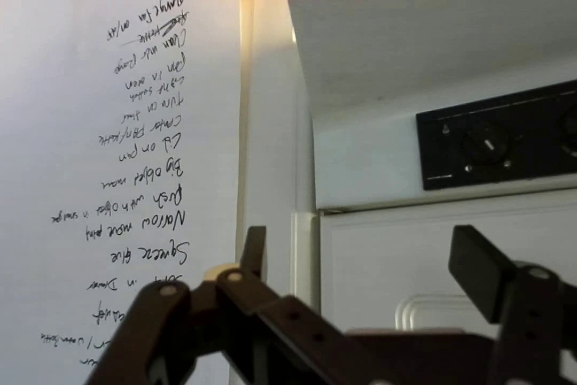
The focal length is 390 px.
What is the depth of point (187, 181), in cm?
37.3
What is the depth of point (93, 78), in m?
0.487
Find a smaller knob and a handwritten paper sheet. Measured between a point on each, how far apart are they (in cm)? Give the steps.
Smaller knob: at (486, 138), depth ≈ 23.3 cm
Handwritten paper sheet: at (95, 212), depth ≈ 44.2 cm
Difference in the image plane ≈ 34.0 cm
Depth difference = 44.2 - 23.3 = 20.9 cm
Distance = √(difference in the image plane² + depth difference²) = √(34.0² + 20.9²) = 39.9 cm
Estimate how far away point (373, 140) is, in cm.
27.4
